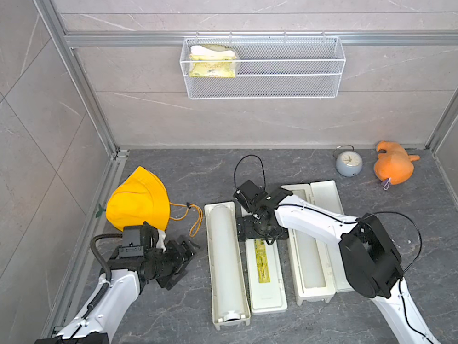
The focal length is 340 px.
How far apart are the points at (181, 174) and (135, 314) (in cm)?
47.2
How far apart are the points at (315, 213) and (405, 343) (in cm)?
29.7
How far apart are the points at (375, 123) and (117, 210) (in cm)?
91.3
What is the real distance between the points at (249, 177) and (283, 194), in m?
0.400
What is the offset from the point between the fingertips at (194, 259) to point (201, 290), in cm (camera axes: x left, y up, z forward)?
-1.6, -8.8, 1.8
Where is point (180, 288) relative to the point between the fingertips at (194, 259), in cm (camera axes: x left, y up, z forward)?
4.3, -8.5, 2.3
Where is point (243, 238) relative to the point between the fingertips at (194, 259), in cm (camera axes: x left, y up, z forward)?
-12.7, 4.9, 3.5
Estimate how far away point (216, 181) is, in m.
1.136
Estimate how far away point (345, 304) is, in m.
0.875
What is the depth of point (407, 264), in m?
0.946
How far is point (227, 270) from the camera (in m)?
0.875
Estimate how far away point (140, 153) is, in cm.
122.0
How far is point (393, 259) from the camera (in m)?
0.612
